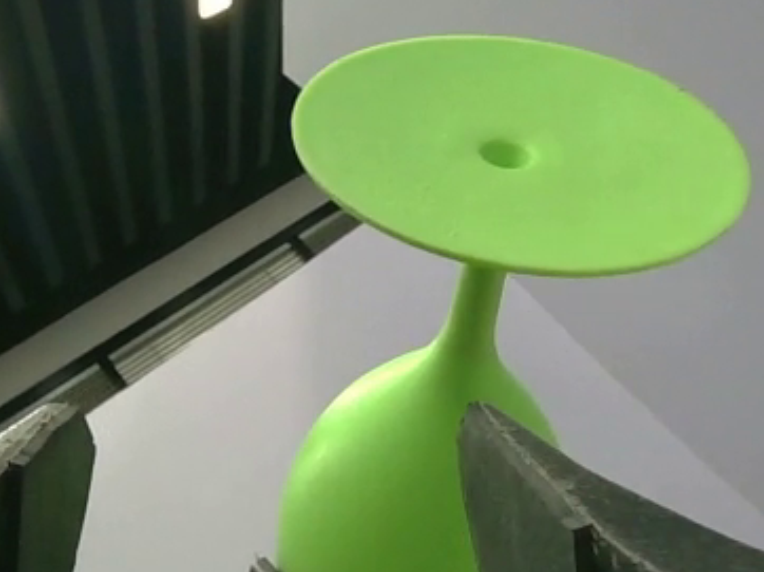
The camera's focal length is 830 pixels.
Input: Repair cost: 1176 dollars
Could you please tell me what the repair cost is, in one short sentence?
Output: The repair cost is 1176 dollars.
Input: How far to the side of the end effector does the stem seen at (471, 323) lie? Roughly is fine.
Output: 41 millimeters right
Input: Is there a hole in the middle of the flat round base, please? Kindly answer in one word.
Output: Yes
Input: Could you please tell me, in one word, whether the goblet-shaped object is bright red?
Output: Green
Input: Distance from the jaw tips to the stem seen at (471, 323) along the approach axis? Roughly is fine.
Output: around 27 millimeters
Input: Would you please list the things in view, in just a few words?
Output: Upside-down green goblet, gripper fingers, pale walls, dark ribbed panel, bright light
